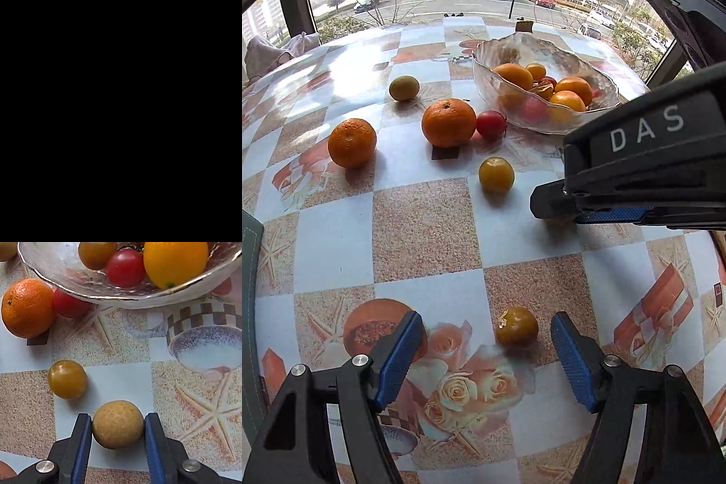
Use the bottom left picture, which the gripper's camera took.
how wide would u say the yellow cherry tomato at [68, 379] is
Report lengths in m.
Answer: around 0.023 m
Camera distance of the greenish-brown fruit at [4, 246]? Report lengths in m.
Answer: around 0.158 m
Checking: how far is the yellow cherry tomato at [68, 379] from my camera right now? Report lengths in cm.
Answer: around 12.9 cm
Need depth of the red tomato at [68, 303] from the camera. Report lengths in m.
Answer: around 0.132 m
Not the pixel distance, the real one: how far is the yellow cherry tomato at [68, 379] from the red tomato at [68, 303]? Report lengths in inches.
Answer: around 1.7 in
